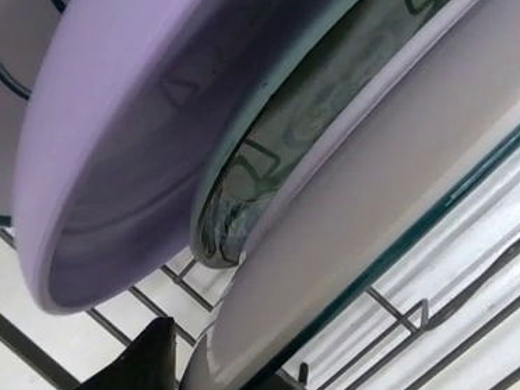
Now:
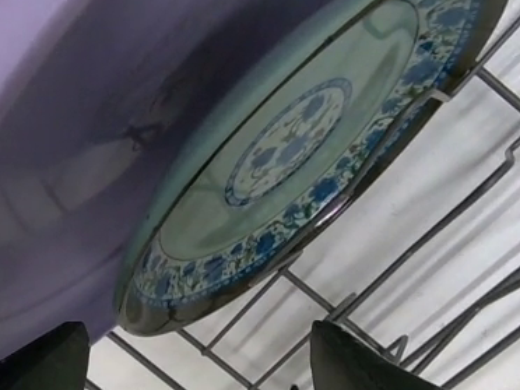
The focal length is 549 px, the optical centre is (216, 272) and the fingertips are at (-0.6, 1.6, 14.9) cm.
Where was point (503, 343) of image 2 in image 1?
[507, 315]
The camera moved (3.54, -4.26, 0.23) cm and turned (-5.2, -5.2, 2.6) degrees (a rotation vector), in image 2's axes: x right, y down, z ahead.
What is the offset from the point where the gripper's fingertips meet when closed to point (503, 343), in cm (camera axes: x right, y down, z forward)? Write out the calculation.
Match in image 1: (507, 315)
Lens distortion: small
With the camera's turn undone = (507, 315) rotated by (5.2, 5.2, -2.6) degrees = (574, 251)
Parallax in y = 251 − 343 = -92 px
Pixels from centre = 251 − 272 = -21 px
Depth = (focal length × move down − pixels from centre × move ahead) / parallax = (549 × (-4.26) − (-21) × 0.23) / (-92) = (-2338.74 − (-4.83)) / (-92) = -2333.91 / (-92) = 25.4 cm
Right of the camera = (x − centre x) × depth / focal length = (503 − 216) × 25.4 / 549 = 13.3 cm
Down from the camera = (y − centre y) × depth / focal length = (343 − 272) × 25.4 / 549 = 3.3 cm
Offset = (right, down, depth) − fingertips = (13.3, 3.3, 25.4) − (-0.6, 1.6, 14.9) = (13.9, 1.7, 10.5) cm
Would the fingertips close on that exact spot? no
